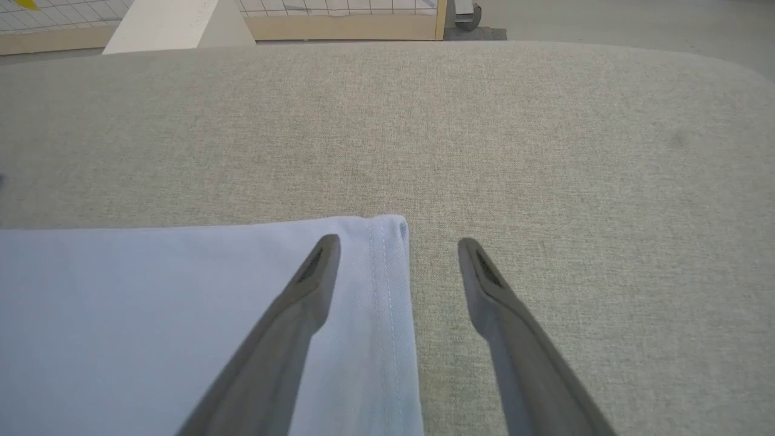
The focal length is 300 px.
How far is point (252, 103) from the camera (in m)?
0.214
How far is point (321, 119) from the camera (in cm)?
20.4
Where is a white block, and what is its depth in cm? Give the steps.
Pixel: (176, 25)
Edge pixels: (117, 27), (244, 20)
Span in the image = √((244 − 117)² + (27 − 20)²) = 127 px
Physical span ≈ 26.9 cm
Depth = focal length × physical span ÷ span in the image = 300 × 26.9 ÷ 127 = 63.5 cm
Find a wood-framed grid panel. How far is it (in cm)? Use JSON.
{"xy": [339, 25], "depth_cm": 69.6}
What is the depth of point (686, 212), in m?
0.161
